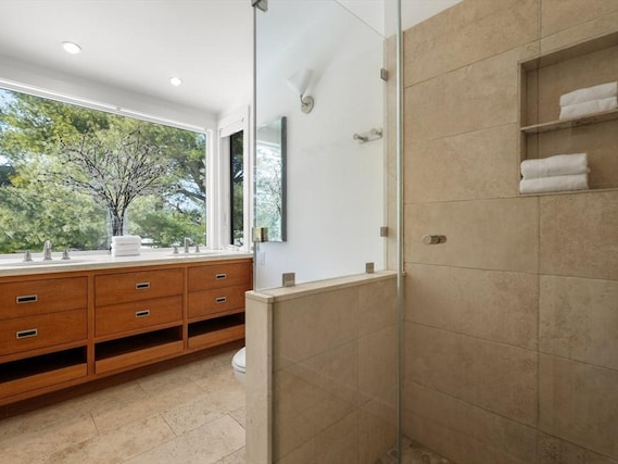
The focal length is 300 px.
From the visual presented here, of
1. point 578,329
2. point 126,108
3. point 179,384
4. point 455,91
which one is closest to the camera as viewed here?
point 578,329

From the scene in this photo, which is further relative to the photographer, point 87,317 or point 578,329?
point 87,317

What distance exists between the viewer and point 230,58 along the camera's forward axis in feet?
7.70

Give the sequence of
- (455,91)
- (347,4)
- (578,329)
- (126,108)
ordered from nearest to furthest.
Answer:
(578,329)
(455,91)
(347,4)
(126,108)

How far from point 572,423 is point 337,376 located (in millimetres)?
885

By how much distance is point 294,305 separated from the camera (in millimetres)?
1130

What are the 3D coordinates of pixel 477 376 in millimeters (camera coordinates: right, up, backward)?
(756, -650, -1355)

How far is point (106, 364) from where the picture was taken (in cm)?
201

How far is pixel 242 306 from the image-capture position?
2.75 metres

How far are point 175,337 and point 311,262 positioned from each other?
1551 mm

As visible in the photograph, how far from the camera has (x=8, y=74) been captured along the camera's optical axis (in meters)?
2.21

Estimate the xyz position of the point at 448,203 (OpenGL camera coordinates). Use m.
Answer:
(0.66, 0.13, -1.43)

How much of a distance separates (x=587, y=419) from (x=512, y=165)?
0.98 metres

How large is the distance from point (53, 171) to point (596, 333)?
350cm

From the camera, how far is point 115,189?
8.96ft

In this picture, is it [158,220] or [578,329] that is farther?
[158,220]

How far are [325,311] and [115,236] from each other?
234cm

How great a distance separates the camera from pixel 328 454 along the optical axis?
1247 mm

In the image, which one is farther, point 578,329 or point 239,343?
point 239,343

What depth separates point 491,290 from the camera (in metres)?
1.31

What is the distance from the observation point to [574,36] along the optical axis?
1.09 meters

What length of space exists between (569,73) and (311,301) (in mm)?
1305

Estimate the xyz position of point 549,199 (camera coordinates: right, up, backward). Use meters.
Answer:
(0.92, 0.12, -1.15)
